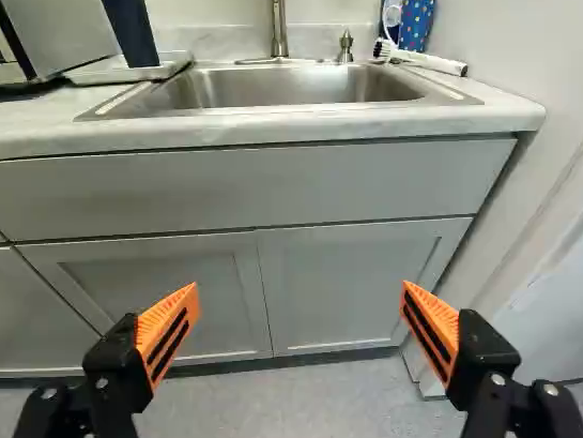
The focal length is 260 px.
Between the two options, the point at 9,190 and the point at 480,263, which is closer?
the point at 9,190

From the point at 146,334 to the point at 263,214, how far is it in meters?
0.361

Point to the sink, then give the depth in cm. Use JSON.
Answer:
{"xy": [278, 89], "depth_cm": 77.3}

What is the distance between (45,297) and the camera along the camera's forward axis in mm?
588

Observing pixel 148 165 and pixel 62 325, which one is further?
pixel 62 325

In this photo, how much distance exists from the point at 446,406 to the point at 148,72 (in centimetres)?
126.3

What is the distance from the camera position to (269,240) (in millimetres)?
529

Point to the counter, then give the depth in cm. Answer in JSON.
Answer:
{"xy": [21, 134], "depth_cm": 37.1}

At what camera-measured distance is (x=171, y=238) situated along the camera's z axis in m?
0.497

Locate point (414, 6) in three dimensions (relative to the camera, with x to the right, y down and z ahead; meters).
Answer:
(0.313, -0.537, 0.661)

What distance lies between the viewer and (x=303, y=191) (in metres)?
0.454

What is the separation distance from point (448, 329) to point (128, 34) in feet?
2.553

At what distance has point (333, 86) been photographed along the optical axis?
77.5cm

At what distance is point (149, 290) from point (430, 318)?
642mm

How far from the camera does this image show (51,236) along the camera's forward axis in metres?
0.475

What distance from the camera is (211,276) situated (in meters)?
0.597

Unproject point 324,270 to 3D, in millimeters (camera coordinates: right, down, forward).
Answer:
(81, 127, 616)

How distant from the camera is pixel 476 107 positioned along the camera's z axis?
39.6 cm

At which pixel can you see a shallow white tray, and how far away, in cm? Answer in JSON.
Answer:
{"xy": [121, 73], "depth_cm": 57.2}

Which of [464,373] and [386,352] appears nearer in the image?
[464,373]
